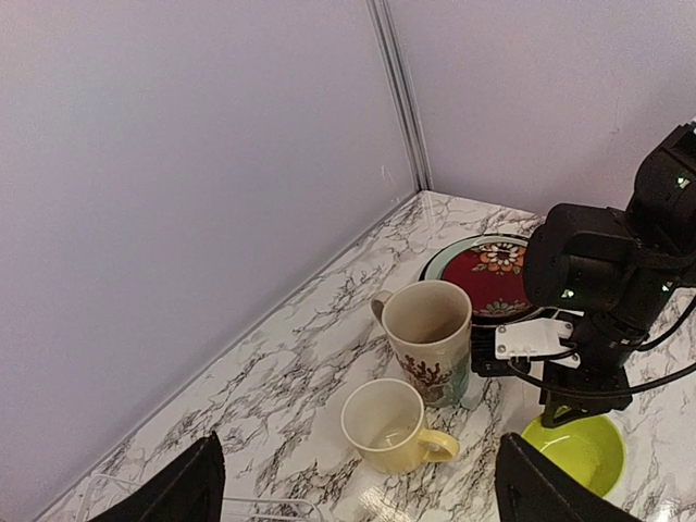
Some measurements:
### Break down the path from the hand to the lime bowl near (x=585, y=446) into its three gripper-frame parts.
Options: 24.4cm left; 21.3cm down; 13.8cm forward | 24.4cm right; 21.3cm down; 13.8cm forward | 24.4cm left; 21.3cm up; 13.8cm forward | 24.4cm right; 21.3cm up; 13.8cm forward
24.4cm right; 21.3cm down; 13.8cm forward

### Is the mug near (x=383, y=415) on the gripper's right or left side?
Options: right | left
right

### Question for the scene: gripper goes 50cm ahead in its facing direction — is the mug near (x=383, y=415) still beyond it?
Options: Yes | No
No

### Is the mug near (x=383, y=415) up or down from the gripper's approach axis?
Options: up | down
down

